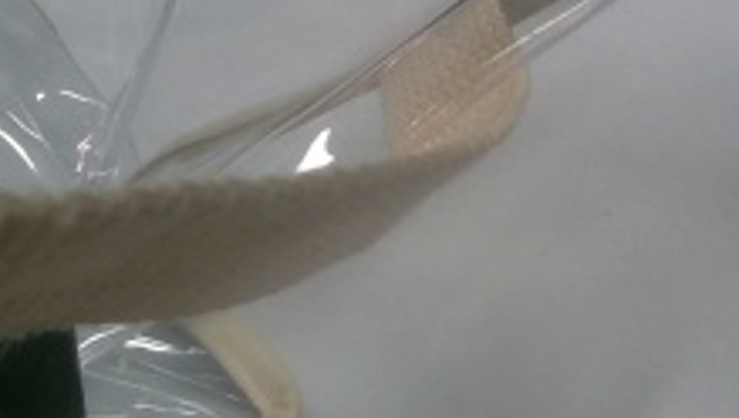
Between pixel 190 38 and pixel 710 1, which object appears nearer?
pixel 190 38

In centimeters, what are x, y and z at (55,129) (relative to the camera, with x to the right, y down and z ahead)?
(-10.3, -2.6, 23.7)

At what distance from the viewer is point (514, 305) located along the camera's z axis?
218 mm

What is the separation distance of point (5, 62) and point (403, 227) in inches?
6.13

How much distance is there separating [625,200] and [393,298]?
0.113 m

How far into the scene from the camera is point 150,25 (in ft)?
0.995

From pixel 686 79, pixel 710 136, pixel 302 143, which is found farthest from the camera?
pixel 686 79

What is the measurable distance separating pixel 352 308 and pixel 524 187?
95 millimetres

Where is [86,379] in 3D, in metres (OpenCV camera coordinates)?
(-0.065, 0.039, 0.162)

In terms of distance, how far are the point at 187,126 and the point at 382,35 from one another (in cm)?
12.2

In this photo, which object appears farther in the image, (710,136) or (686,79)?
(686,79)

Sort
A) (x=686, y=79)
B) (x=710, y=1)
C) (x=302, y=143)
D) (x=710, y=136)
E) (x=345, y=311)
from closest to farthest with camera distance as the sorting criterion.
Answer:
(x=345, y=311) → (x=302, y=143) → (x=710, y=136) → (x=686, y=79) → (x=710, y=1)

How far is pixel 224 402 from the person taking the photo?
16.2cm

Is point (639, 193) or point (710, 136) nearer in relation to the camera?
point (639, 193)

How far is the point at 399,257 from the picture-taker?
223 millimetres

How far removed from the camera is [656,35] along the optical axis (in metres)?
0.399

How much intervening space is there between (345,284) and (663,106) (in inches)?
7.92

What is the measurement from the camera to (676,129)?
12.77 inches

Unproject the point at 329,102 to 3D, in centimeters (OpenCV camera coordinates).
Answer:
(-1.6, -4.0, 28.4)

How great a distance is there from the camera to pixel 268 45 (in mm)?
311

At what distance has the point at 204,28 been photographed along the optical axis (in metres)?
0.311

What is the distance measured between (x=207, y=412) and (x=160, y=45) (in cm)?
17.9

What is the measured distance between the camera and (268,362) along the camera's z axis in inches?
6.98
